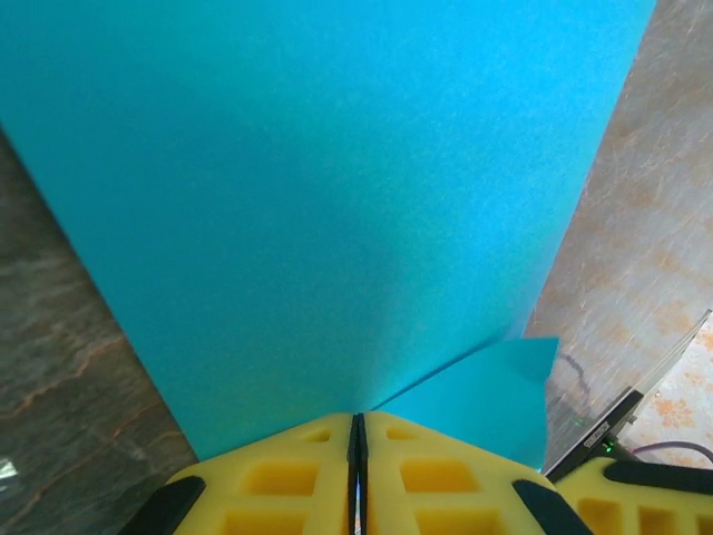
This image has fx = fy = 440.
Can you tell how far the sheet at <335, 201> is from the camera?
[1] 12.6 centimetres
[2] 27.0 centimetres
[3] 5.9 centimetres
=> [3] 5.9 centimetres
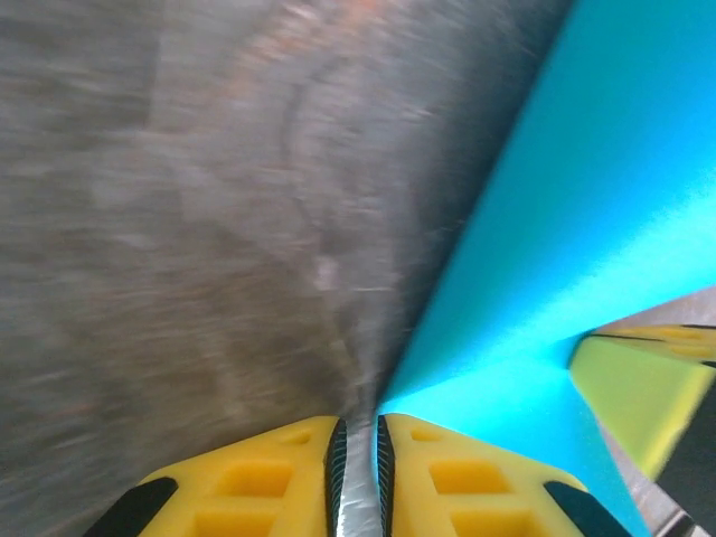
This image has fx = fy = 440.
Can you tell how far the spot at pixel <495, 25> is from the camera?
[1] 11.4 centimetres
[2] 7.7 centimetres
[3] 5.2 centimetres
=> [2] 7.7 centimetres
